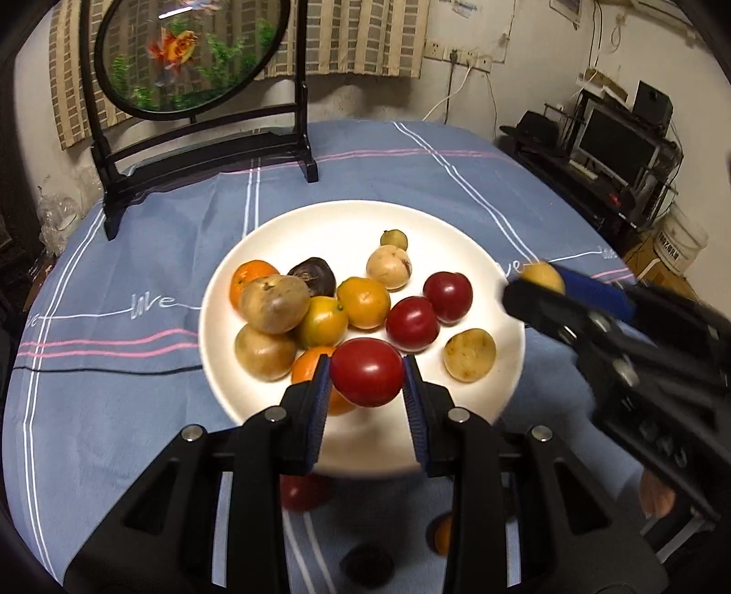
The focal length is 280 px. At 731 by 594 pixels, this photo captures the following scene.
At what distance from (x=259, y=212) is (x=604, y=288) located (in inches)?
13.91

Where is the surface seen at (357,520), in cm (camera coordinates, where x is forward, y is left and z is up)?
(13.1, 0.5, -14.4)

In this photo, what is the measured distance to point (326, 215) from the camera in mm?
281

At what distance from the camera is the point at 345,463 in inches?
5.37

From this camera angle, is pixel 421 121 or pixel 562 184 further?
pixel 562 184

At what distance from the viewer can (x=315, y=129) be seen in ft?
1.692

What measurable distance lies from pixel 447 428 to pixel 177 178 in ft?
1.575

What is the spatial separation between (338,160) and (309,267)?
0.277 meters

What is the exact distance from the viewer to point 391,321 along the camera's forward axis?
0.195m

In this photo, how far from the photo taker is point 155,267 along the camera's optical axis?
0.244 m

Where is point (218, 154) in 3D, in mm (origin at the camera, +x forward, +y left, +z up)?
(359, 230, 212)

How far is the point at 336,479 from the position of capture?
0.489ft

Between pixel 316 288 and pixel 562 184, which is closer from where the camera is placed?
pixel 316 288

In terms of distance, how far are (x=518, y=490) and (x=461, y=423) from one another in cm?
2.8

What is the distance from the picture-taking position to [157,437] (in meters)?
0.144

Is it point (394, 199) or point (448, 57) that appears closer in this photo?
point (394, 199)

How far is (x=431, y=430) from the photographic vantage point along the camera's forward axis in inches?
2.88

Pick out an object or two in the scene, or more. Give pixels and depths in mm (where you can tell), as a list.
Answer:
- red plum [367,373]: 102 mm
- dark fruit [314,275]: 221 mm
- monitor [612,146]
- white plate [439,247]: 275 mm
